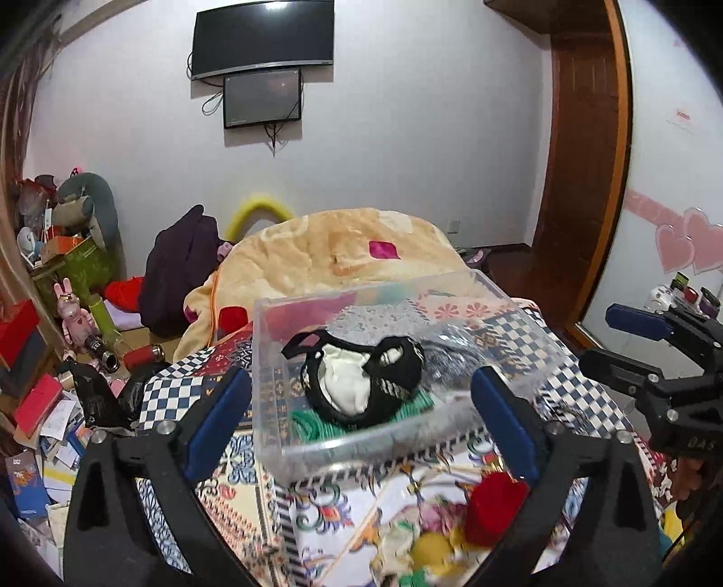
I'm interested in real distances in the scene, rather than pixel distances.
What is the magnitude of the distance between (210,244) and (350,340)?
2.263 feet

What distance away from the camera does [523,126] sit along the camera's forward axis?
159.2cm

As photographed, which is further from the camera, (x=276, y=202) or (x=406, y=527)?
(x=276, y=202)

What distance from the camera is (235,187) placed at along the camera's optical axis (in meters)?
1.32

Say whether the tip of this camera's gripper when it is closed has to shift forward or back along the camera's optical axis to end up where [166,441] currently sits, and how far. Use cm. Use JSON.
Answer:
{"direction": "back", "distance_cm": 7.7}

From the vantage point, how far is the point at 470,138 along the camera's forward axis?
5.105 ft

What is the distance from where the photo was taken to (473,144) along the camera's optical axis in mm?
1585

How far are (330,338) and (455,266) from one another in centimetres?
60.6

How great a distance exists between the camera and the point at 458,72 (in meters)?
1.28

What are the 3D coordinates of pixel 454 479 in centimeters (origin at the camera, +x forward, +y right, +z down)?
(18.3, 7.7, 15.6)

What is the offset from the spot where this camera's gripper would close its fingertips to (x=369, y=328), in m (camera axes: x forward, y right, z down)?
(0.184, 0.009, 0.007)

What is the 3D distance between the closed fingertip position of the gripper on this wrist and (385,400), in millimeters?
68

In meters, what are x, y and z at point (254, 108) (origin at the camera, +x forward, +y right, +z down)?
(1.072, -0.531, -0.900)

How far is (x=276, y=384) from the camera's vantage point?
243 mm

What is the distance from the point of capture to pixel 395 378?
0.619 ft

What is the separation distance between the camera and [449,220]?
185.5 cm

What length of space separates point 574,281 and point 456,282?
2031mm

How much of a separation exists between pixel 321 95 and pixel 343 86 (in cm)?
13.0

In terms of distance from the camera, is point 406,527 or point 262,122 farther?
point 262,122

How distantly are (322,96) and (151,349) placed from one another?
139.3 cm

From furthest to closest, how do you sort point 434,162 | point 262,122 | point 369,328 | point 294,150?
point 434,162
point 294,150
point 262,122
point 369,328

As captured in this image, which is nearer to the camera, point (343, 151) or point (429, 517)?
point (429, 517)

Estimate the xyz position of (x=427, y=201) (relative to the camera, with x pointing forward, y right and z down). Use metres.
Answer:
(1.721, 0.425, -0.591)

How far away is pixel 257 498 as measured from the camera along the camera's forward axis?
6.60 inches

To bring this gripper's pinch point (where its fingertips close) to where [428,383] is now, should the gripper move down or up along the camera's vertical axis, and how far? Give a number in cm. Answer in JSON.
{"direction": "down", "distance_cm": 3.9}

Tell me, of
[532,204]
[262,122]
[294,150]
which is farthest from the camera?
[532,204]

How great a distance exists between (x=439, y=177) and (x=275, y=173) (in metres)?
1.02
